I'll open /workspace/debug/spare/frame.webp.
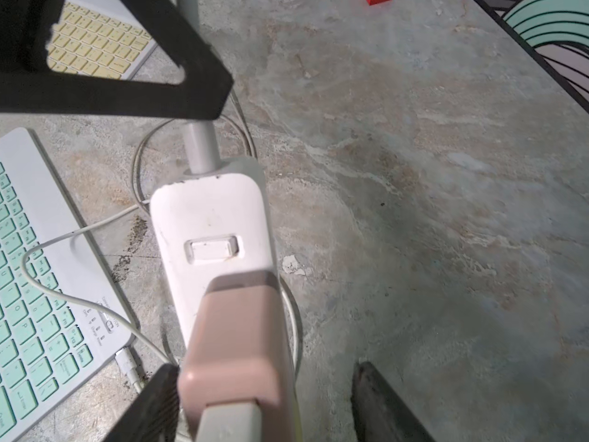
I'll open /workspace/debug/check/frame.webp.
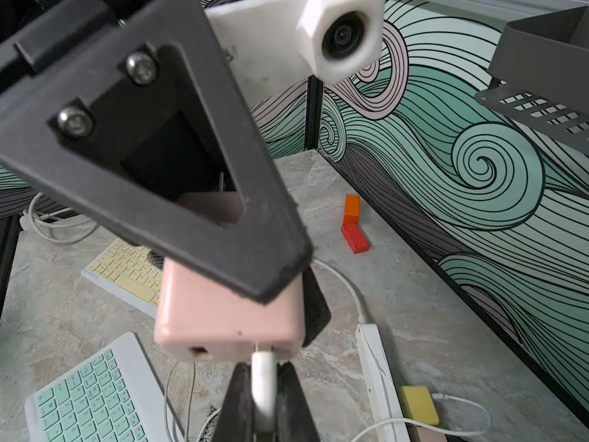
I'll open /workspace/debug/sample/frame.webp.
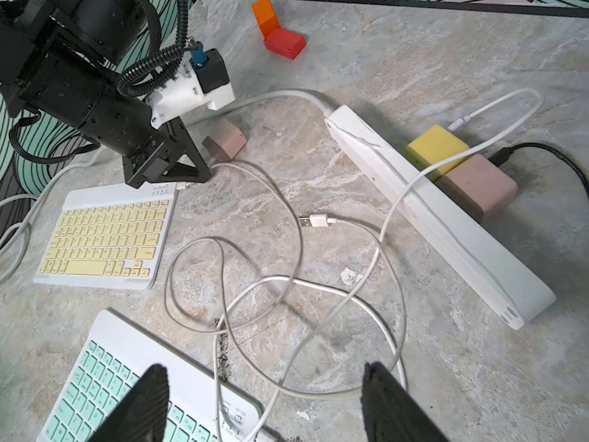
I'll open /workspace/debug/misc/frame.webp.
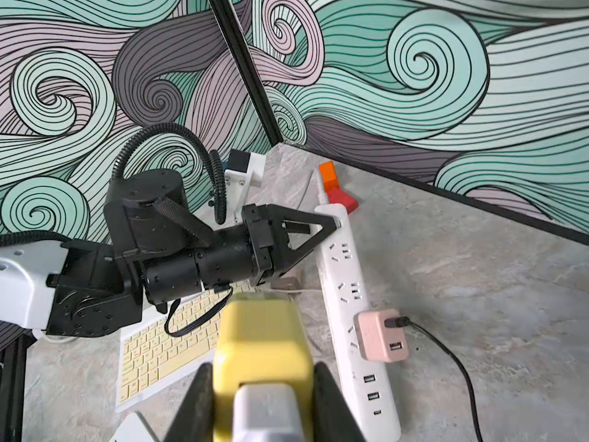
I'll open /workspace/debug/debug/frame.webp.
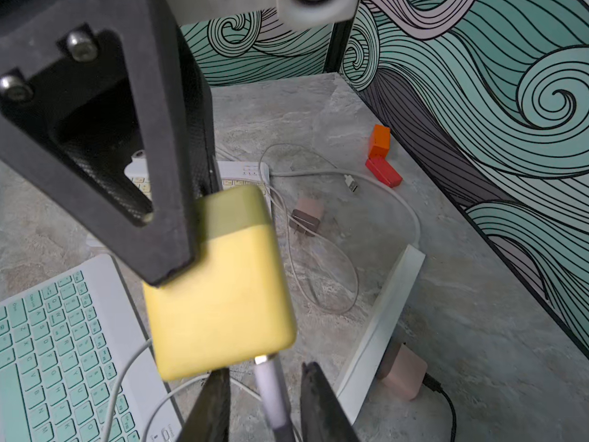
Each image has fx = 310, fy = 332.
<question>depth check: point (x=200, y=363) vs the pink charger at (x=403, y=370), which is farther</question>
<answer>The pink charger at (x=403, y=370).</answer>
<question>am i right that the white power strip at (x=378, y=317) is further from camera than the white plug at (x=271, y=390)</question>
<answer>Yes.</answer>
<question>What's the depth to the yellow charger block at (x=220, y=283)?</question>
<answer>9.1 cm.</answer>
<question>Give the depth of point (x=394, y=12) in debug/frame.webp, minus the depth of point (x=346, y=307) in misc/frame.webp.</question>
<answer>27.5 cm.</answer>
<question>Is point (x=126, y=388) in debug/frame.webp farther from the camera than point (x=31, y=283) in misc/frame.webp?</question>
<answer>Yes.</answer>
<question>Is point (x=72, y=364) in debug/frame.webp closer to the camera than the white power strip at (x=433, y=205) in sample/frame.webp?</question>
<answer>No.</answer>
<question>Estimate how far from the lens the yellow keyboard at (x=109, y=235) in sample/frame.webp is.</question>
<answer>42.6 cm.</answer>
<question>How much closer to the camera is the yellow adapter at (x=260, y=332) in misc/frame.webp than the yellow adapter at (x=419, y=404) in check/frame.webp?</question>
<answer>33.2 cm.</answer>
